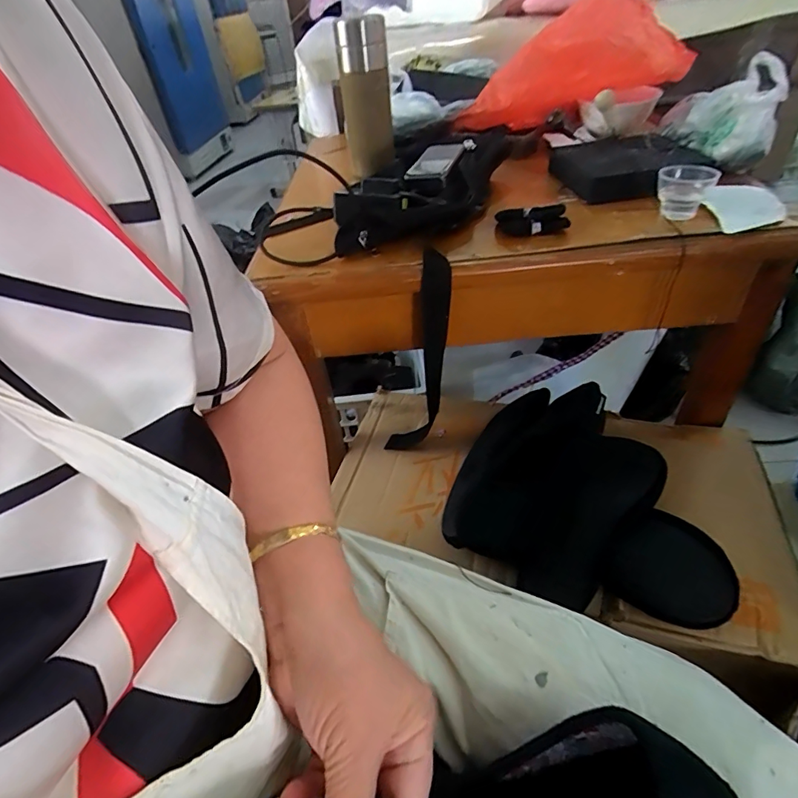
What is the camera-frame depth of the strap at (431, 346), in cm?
58.0
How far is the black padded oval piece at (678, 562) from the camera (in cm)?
50.0
